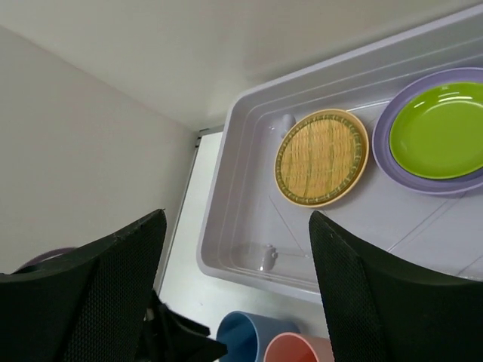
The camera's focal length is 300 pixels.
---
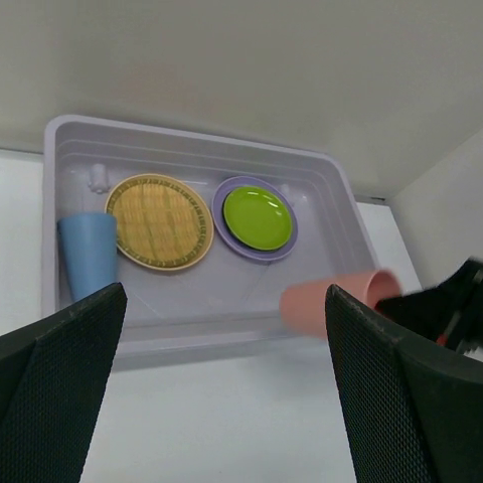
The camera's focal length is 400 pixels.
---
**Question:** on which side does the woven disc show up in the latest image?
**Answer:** left

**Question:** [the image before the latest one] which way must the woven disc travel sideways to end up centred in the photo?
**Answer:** left

